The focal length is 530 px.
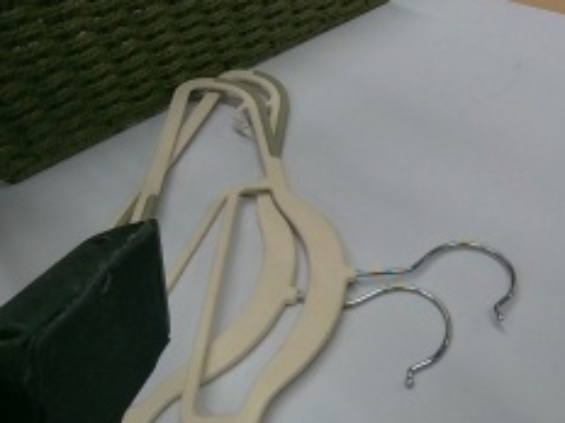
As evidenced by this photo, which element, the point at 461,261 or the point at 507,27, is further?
the point at 507,27

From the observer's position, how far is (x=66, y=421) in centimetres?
6.8

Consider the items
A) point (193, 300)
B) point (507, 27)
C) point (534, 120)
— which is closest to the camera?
point (193, 300)

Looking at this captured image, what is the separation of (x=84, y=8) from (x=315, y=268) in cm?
23.8

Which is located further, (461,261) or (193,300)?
(193,300)

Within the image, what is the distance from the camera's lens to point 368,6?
19.62 inches

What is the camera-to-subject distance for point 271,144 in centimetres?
35.8

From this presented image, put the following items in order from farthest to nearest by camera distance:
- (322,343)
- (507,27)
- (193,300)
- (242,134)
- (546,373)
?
(507,27)
(242,134)
(193,300)
(322,343)
(546,373)

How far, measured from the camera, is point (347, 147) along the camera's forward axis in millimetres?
351

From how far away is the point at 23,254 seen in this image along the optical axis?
337mm

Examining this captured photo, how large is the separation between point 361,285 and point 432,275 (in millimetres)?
36

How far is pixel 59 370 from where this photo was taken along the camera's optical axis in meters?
0.067

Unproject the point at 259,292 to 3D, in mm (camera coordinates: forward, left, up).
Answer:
(272, 11, -41)

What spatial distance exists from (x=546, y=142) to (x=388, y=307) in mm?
159

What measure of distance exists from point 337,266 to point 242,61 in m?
0.243

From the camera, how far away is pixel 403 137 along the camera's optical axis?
347 millimetres

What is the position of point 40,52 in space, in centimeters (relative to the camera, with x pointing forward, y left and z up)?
(36.3, 15.5, 10.3)

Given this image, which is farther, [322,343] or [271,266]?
[271,266]

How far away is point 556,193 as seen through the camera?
28.1 cm

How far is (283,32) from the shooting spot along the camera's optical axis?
18.08 inches

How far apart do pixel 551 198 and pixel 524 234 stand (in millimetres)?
34

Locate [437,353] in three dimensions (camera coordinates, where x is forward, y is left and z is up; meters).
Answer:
(0.226, -0.068, -0.063)

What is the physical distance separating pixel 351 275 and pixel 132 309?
194 millimetres
